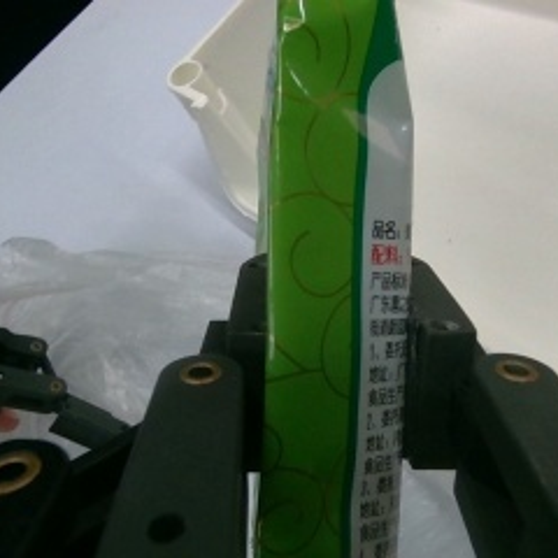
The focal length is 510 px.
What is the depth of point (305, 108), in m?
0.075
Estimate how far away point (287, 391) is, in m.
0.077
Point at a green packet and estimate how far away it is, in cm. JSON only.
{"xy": [333, 156], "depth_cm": 7.6}
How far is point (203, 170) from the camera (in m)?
0.328
